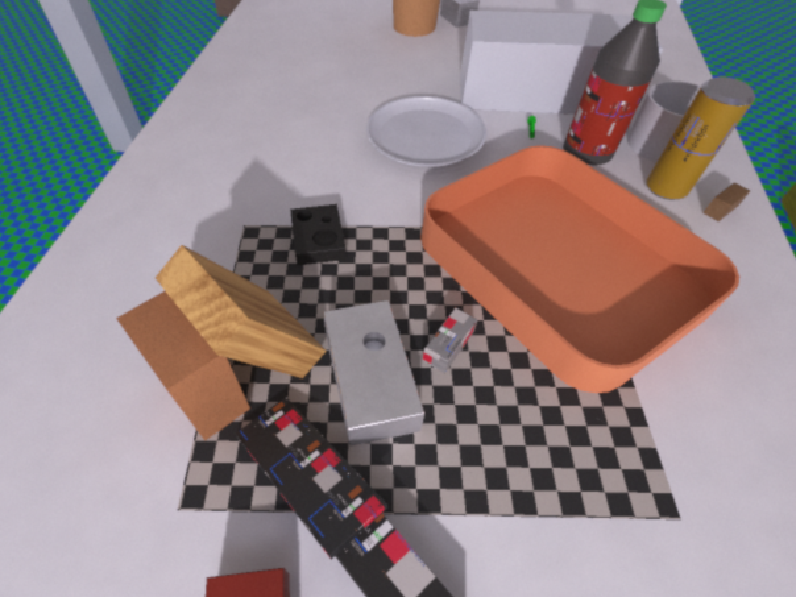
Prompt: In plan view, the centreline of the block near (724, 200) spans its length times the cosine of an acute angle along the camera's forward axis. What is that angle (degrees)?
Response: 46

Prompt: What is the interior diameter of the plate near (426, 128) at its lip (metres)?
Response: 0.166

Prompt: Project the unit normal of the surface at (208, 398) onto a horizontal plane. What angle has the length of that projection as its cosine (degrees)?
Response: 0

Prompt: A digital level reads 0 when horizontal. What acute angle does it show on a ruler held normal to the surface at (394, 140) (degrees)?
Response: 90

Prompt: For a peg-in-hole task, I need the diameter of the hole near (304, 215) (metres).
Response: 0.019

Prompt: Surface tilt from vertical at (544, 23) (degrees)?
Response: 90

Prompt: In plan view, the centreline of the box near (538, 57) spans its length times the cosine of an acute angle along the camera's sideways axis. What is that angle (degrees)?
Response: 3

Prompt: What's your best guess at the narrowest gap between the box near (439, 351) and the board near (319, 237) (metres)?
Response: 0.144

